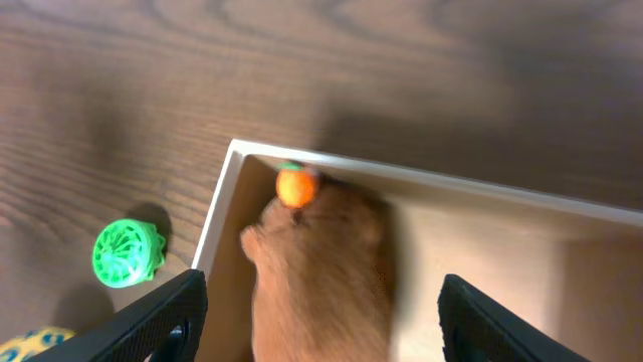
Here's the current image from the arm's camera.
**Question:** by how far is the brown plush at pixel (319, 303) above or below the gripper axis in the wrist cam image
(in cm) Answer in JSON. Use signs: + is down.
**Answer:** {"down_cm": 3.8}

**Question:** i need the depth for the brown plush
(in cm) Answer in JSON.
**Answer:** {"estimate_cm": 14.3}

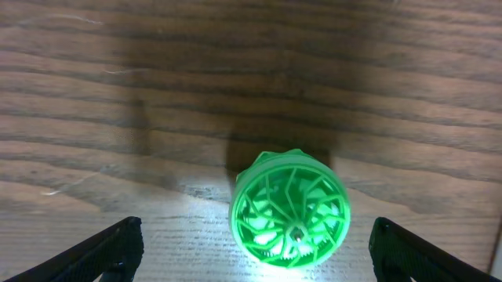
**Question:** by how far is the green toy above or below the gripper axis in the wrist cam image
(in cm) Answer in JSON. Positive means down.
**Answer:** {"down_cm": -0.4}

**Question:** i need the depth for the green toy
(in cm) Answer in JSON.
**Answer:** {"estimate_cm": 9.8}

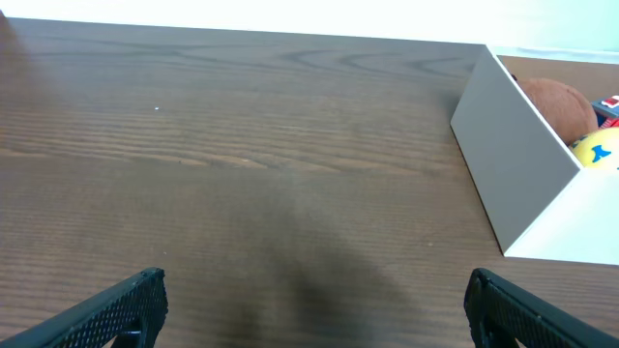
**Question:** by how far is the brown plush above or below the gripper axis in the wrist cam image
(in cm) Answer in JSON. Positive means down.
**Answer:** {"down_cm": -0.8}

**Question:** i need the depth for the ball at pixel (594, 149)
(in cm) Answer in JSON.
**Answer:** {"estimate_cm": 22.0}

